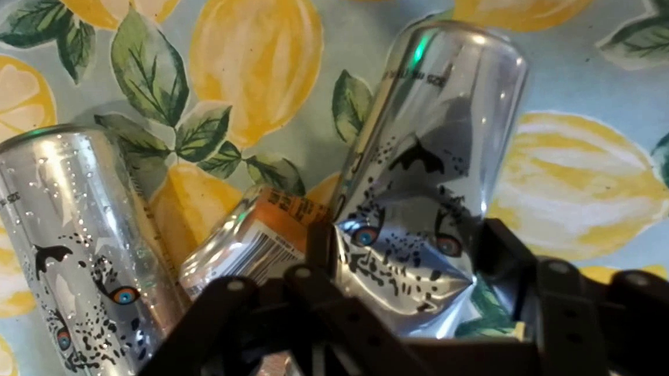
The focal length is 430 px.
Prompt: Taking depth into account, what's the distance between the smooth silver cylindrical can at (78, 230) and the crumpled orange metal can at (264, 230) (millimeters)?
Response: 77

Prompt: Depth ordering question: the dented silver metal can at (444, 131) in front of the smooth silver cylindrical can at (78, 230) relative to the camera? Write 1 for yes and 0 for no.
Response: 1

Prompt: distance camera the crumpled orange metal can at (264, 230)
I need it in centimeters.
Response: 17.9

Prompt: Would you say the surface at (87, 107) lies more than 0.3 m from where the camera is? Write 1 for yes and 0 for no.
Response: 0

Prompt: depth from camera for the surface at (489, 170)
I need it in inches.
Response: 6.1

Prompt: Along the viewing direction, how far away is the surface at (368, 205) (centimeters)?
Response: 15.6

